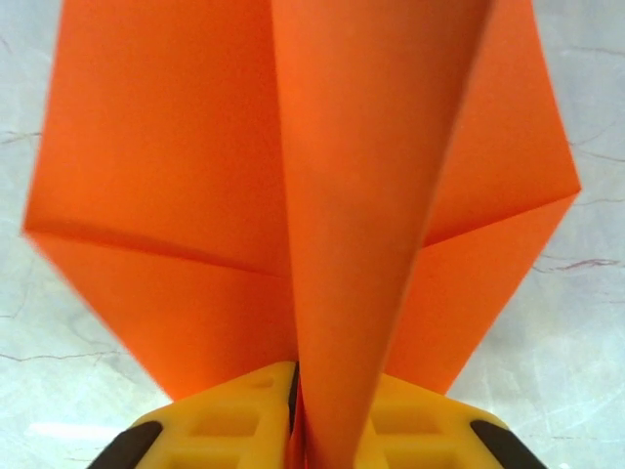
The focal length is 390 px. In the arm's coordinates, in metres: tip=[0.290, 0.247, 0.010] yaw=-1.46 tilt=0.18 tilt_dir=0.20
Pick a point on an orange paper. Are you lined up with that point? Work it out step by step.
Orange paper: at (257, 117)
Going straight down, the gripper lands at: (314, 380)
Offset right in the image ≈ -0.010 m
Offset up in the image ≈ 0.062 m
Image right, in the arm's axes = (cos(yaw), sin(yaw)) = (cos(-1.46), sin(-1.46)) = (0.111, -0.994)
Image up, in the arm's axes = (-sin(yaw), cos(yaw)) = (0.994, 0.111)
Move = offset right · image right + offset up · image up = -0.010 · (0.111, -0.994) + 0.062 · (0.994, 0.111) = (0.061, 0.017) m
Target = tip + move = (0.290, 0.247) + (0.061, 0.017) = (0.351, 0.264) m
Length of the move = √(0.061² + 0.017²) = 0.063 m
Lined up (within 0.02 m)? 0.063 ≥ 0.02, so no
